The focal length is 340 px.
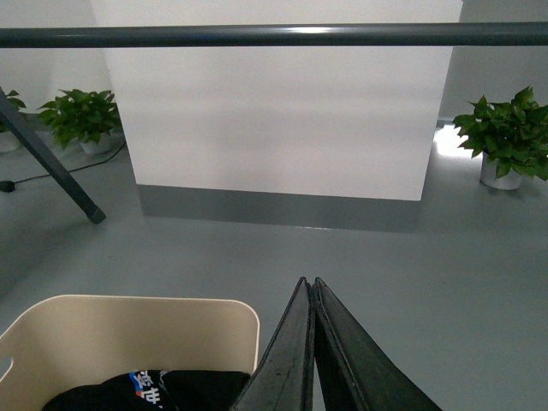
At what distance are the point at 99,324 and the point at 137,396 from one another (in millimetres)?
135

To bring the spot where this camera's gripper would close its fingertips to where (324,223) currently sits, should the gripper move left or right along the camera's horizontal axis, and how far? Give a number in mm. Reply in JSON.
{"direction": "right", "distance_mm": 149}

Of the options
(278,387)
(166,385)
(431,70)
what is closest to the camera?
(278,387)

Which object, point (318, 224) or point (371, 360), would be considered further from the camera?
point (318, 224)

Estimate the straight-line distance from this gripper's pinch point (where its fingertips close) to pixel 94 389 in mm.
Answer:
611

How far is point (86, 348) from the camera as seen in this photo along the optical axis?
1.831 ft

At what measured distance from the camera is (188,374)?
1.878 ft

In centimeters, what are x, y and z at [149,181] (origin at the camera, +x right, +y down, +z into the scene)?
(-40.0, -9.2, 109.1)

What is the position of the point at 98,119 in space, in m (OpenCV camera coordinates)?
(-0.807, -0.413, 1.550)

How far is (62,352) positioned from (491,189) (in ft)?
4.556

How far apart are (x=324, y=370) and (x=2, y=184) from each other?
1645 millimetres

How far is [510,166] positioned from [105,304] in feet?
4.079

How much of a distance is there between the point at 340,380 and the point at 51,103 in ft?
6.280

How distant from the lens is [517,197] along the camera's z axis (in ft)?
3.960

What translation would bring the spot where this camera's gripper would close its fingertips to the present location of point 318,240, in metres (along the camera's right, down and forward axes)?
(0.122, 0.068, 0.911)

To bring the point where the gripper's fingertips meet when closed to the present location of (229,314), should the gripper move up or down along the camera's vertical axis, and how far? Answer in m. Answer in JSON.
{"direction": "down", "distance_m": 0.138}

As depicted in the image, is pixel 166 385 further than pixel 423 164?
No

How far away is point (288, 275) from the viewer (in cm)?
88.4

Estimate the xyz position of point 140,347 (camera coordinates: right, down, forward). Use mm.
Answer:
(-224, 231, 567)

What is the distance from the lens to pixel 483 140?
3.879 ft

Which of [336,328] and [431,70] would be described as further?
[431,70]

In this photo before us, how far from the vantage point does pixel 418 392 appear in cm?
6.1

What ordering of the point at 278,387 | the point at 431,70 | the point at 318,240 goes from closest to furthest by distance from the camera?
the point at 278,387 < the point at 431,70 < the point at 318,240

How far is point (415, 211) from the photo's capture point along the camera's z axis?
98.7cm

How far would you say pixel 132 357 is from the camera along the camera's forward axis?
580mm

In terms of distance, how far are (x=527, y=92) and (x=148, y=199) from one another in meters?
1.322

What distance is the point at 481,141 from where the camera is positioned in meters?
1.186
